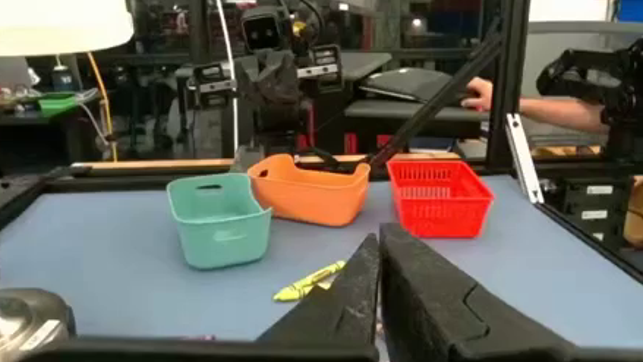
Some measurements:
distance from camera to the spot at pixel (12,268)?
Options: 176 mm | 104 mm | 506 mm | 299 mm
506 mm
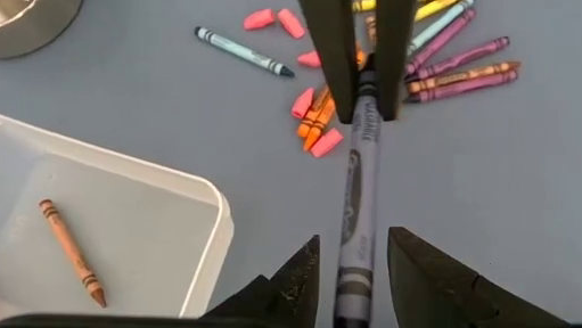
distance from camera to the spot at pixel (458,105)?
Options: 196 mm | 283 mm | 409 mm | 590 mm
283 mm
